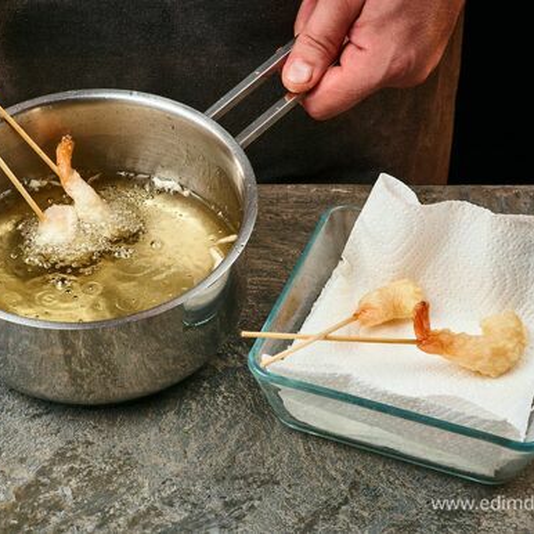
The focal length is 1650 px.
1. How far does the white paper towel located at (458, 302) lie from the point of view of this shot? Use m. Reply in plain English.
The white paper towel located at (458, 302) sits 0.875 m from the camera.
2. i need the depth for the glass baking dish
Use m. Reply in plain English.
Looking through the camera, the glass baking dish is about 0.811 m away.
